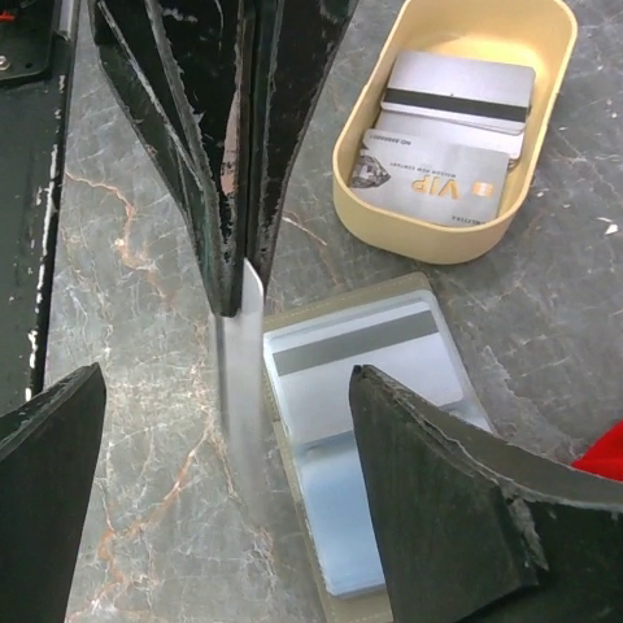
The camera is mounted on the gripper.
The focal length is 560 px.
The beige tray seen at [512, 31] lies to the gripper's right.
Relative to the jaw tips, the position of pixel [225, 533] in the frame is lower.
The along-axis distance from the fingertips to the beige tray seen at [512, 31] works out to 0.292 m.
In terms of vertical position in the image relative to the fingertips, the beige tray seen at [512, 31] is further up.
